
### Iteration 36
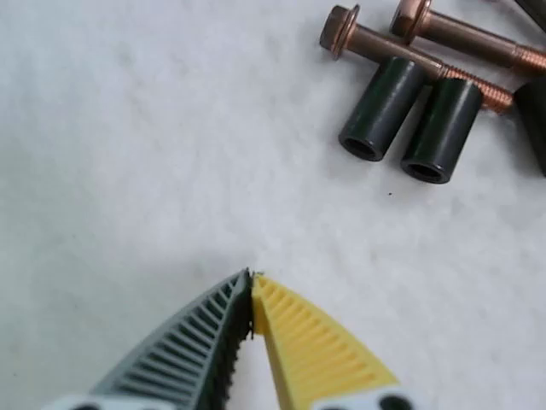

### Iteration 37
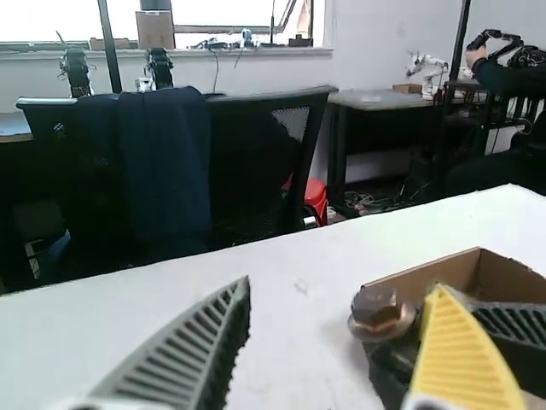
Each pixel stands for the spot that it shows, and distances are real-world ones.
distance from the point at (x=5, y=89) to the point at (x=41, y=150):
1741 millimeters.
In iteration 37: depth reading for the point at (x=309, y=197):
1583 millimeters.
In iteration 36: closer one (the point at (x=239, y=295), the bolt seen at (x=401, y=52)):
The point at (x=239, y=295).
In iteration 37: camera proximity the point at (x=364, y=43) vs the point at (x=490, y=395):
The point at (x=490, y=395).
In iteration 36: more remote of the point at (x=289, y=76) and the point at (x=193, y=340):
The point at (x=289, y=76).
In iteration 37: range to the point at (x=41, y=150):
557 millimeters.
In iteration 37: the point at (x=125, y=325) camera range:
374 millimeters.
